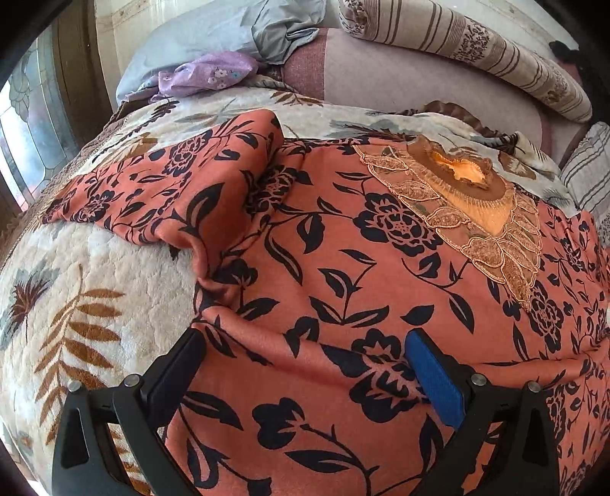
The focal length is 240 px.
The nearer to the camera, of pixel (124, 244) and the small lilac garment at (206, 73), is pixel (124, 244).
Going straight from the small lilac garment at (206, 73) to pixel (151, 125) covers 154mm.
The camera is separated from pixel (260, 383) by 99mm.
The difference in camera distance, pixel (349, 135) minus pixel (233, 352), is 173mm.
